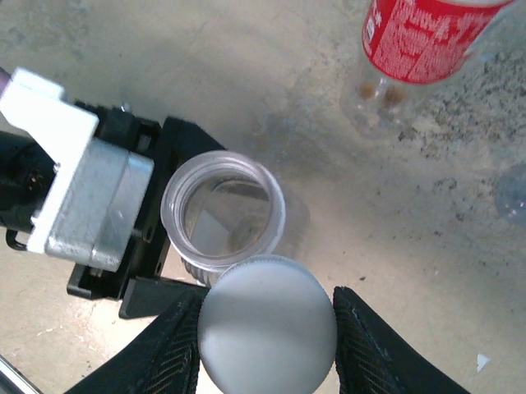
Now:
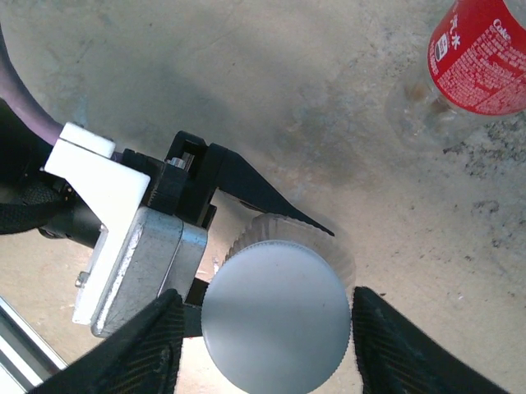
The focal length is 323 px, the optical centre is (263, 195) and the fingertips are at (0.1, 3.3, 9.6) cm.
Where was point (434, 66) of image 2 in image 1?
[368, 48]
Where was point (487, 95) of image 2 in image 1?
[413, 62]
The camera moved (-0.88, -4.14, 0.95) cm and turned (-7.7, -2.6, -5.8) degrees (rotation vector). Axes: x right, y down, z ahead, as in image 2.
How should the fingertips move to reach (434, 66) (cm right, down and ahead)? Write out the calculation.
In image 1: (368, 48)
Lens distortion: small
Without the rotation = (368, 48) rotated by (7.7, 2.6, 5.8) degrees = (411, 2)
Parallax in y = 2 - 66 = -64 px
Pixels from centre = 2 - 195 = -193 px
Depth = (focal length * move down - pixels from centre * move ahead) / parallax = (323 * (-4.14) - (-193) * 0.95) / (-64) = (-1337.22 - (-183.35)) / (-64) = -1153.87 / (-64) = 18.0 cm
Right of the camera = (x - centre x) * depth / focal length = (434 - 263) * 18.0 / 323 = 9.5 cm
Down from the camera = (y - centre y) * depth / focal length = (66 - 195) * 18.0 / 323 = -7.2 cm
From the fingertips = (right, down, depth) - fingertips = (9.5, -7.2, 18.0) - (0.1, 3.3, 9.6) = (9.4, -10.5, 8.4) cm
Would the fingertips close on that exact spot? no
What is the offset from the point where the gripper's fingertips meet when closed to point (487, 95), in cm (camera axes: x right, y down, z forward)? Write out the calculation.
In image 1: (413, 62)
Lens distortion: small
Without the rotation = (413, 62) rotated by (7.7, 2.6, 5.8) degrees = (458, 23)
Parallax in y = 23 - 95 = -72 px
Pixels from centre = 23 - 195 = -172 px
Depth = (focal length * move down - pixels from centre * move ahead) / parallax = (323 * (-4.14) - (-172) * 0.95) / (-72) = (-1337.22 - (-163.4)) / (-72) = -1173.82 / (-72) = 16.3 cm
Right of the camera: about 11.5 cm
Down from the camera: about -5.1 cm
From the fingertips = (right, down, depth) - fingertips = (11.5, -5.1, 16.3) - (0.1, 3.3, 9.6) = (11.4, -8.4, 6.7) cm
Would the fingertips close on that exact spot? no
